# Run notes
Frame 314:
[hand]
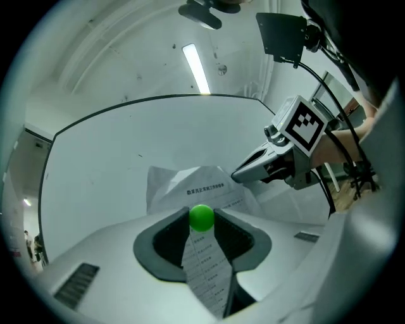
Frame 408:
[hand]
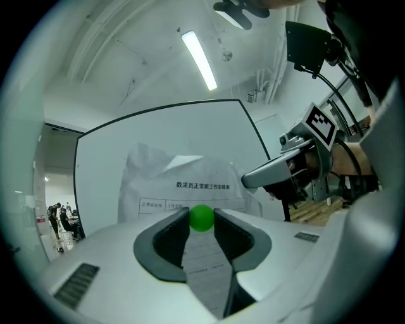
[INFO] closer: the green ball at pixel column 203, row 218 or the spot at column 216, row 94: The green ball at pixel column 203, row 218
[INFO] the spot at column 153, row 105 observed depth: 2.374m
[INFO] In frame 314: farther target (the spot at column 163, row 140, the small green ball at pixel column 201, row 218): The spot at column 163, row 140
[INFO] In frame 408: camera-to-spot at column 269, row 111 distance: 2.563m
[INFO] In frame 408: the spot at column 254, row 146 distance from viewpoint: 0.507m
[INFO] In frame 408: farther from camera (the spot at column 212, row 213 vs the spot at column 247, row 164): The spot at column 247, row 164
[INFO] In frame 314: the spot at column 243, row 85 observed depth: 2.227m
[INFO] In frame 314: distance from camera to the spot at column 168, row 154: 0.196m
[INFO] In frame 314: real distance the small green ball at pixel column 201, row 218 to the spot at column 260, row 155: 0.174m
